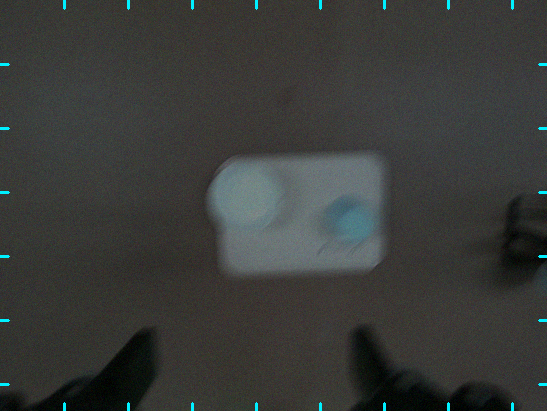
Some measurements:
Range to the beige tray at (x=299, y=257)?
0.634 m.
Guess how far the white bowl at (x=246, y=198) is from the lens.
The camera is 0.597 m from the white bowl at (x=246, y=198).
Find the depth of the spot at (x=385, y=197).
Its depth is about 0.619 m.
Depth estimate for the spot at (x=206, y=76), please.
I'd say 0.581 m.
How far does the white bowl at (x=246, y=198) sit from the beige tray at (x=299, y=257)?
Approximately 0.154 m.
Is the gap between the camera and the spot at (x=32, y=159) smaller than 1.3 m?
yes
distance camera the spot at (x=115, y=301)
About 0.646 m from the camera.
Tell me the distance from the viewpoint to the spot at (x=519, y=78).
About 0.585 m from the camera.
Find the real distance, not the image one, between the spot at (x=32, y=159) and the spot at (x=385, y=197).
Approximately 0.655 m.
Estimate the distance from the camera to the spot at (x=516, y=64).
Its depth is about 0.581 m.
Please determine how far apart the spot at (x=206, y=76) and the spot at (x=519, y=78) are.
Estimated: 0.555 m.
